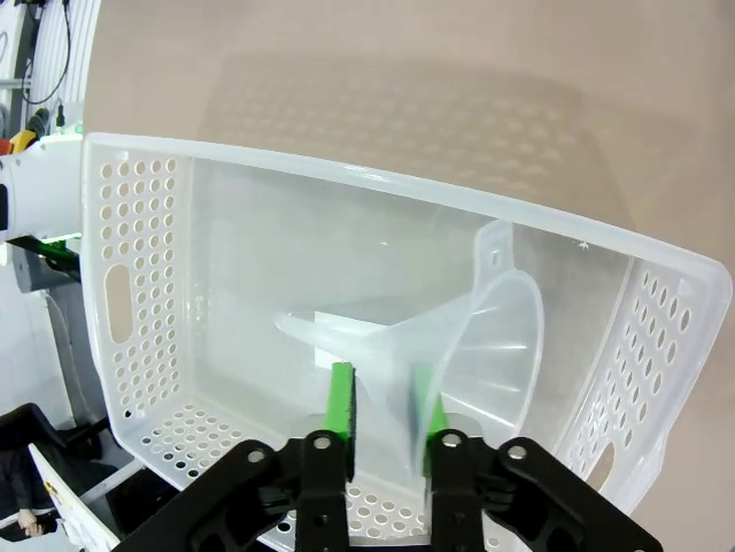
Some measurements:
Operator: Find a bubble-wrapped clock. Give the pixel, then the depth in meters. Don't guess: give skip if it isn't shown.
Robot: skip
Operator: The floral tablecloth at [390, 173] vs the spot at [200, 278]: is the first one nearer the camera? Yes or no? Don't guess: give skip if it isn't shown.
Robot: skip
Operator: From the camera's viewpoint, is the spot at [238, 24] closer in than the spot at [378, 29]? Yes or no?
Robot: No.
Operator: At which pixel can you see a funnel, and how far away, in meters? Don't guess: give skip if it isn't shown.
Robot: [495, 346], 0.190 m
